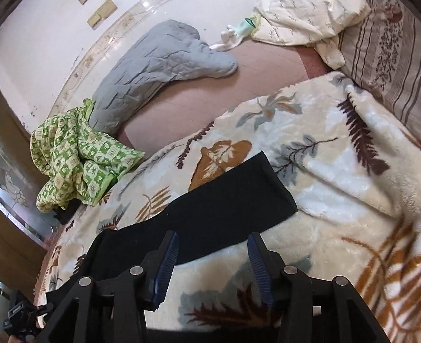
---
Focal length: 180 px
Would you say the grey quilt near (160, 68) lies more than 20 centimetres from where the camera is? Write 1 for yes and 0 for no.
1
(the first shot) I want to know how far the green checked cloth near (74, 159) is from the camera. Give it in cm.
52.5 centimetres
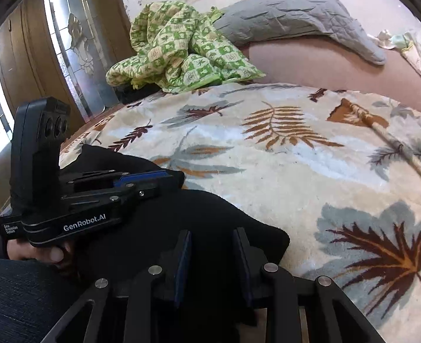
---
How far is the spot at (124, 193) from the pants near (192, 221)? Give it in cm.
6.2 centimetres
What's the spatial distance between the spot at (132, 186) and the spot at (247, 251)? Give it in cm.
11.2 centimetres
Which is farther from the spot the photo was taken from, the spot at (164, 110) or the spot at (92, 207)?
The spot at (164, 110)
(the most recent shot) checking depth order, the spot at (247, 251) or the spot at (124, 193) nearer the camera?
The spot at (247, 251)
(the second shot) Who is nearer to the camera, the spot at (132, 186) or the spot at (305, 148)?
The spot at (132, 186)
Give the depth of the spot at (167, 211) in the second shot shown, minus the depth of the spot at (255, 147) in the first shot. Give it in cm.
-17.6 centimetres
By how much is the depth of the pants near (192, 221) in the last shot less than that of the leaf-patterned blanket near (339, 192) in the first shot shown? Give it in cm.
3.3 centimetres
